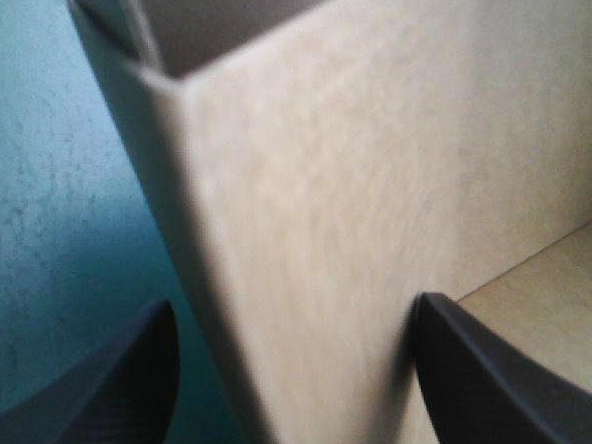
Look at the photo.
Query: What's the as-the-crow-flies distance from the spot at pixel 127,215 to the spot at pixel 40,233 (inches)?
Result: 1.8 inches
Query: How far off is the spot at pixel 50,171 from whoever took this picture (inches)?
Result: 11.1 inches
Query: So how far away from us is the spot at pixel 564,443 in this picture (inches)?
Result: 2.5 inches
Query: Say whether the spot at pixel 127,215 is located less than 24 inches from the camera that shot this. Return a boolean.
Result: True
